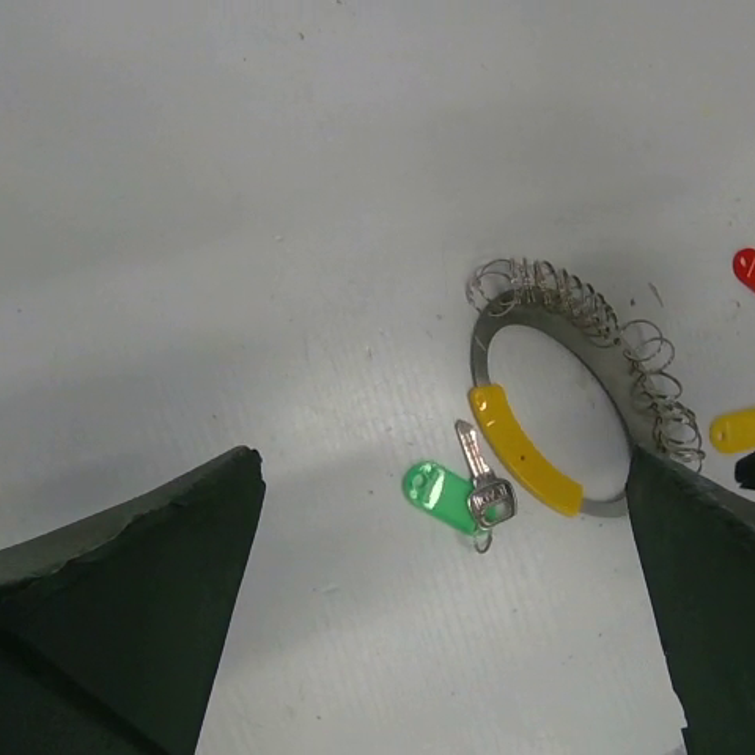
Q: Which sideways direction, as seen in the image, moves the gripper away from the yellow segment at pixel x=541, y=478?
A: Left
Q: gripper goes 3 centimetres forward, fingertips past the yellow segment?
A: No
